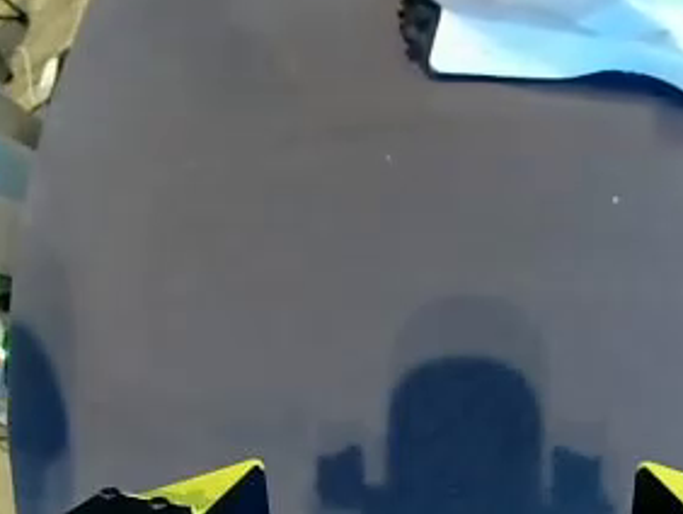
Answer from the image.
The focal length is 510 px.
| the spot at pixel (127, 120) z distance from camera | 29.2 centimetres |
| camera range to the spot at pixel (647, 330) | 19.4 centimetres |
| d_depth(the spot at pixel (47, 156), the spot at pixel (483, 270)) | 8.9 centimetres |
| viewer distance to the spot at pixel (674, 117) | 20.9 centimetres |
